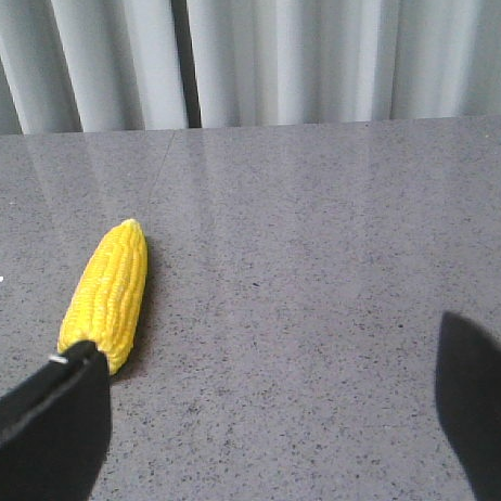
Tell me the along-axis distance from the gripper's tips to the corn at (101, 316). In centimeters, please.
22.4 cm.
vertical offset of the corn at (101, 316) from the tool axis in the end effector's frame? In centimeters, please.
11.4 cm down.
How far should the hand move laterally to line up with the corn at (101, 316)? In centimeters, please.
11.7 cm to the left.
